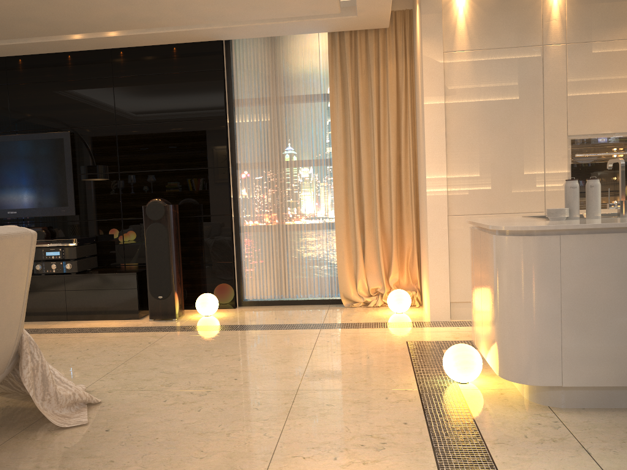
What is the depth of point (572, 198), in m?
2.82
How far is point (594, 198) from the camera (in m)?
2.80
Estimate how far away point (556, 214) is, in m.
2.80
